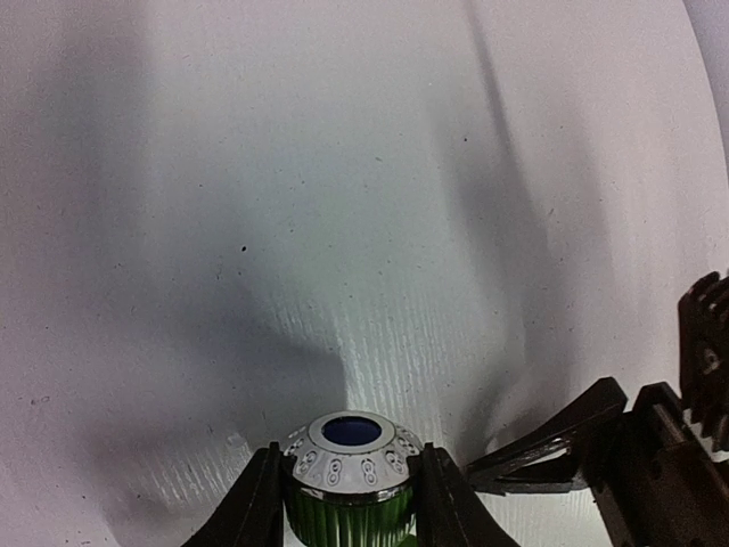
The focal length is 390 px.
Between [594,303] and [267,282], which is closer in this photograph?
[267,282]

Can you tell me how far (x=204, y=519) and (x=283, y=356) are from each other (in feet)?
0.22

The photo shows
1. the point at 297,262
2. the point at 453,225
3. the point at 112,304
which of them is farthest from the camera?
the point at 453,225

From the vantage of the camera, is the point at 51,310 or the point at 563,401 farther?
the point at 563,401

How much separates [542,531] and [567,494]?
3.0 centimetres

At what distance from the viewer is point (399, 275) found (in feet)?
0.44

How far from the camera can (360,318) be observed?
129 millimetres

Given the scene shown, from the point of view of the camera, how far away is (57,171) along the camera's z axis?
0.287ft

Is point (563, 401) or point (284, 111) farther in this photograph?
point (563, 401)

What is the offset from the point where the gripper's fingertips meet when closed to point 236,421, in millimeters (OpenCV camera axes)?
(-38, -3, 19)

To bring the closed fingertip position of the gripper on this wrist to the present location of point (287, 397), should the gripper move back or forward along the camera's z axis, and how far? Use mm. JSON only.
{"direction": "forward", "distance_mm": 26}

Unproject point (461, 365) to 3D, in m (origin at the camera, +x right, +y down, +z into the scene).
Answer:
(0.043, 0.040, 0.148)

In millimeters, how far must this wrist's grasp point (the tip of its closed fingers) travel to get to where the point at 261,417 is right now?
38

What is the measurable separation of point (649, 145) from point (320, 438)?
30.0 centimetres

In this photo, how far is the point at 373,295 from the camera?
13.1 cm

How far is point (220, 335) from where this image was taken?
110 mm

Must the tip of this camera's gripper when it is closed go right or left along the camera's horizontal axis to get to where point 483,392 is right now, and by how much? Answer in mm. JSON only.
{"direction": "right", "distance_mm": 55}

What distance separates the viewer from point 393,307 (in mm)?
134

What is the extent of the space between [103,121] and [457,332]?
5.67 inches

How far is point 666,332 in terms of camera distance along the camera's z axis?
0.25 m

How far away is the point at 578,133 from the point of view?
180mm

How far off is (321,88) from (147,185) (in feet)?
0.21

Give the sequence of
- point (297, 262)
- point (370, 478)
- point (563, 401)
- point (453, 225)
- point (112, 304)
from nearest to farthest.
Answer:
point (370, 478), point (112, 304), point (297, 262), point (453, 225), point (563, 401)

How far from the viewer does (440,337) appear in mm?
143

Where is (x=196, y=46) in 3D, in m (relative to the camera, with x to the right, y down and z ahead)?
(-0.050, -0.070, 0.102)

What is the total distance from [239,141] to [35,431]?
113 mm

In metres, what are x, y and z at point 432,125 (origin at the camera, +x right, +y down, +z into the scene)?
(0.029, -0.053, 0.139)
